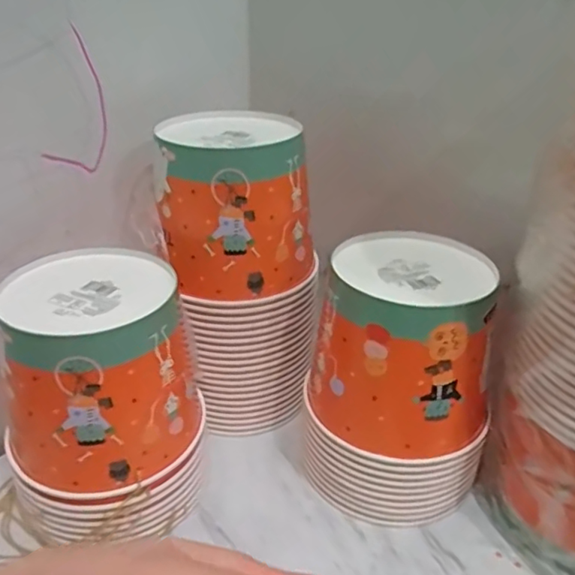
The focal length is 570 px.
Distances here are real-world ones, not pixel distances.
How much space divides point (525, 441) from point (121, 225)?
0.414m

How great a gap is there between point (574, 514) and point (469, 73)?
382mm

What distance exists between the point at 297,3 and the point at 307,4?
0.011 meters

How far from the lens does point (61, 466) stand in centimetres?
41.6

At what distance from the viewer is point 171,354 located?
0.427 metres

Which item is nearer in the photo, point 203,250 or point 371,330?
point 371,330

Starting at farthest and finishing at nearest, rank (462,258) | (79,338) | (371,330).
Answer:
(462,258) → (371,330) → (79,338)

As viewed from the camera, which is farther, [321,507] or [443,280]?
[321,507]

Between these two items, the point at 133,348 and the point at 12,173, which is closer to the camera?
the point at 133,348

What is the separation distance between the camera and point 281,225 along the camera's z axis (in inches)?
19.24

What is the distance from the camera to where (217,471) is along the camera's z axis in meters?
0.547

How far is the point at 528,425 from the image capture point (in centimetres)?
41.3

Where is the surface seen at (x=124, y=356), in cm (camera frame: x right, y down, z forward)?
(-11.2, 4.8, 39.2)

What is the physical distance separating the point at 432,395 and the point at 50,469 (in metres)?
0.287

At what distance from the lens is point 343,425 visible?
0.463 m

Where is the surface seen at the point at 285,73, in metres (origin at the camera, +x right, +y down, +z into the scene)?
(-0.002, -0.231, 0.612)

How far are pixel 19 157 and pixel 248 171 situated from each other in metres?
0.193

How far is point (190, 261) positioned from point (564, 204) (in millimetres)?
292

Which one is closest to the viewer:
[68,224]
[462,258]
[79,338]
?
[79,338]

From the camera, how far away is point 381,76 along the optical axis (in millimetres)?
574

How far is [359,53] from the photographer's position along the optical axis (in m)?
0.575

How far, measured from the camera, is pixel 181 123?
0.527 metres

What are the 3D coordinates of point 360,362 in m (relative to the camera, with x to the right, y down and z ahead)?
(0.056, 0.057, 0.432)
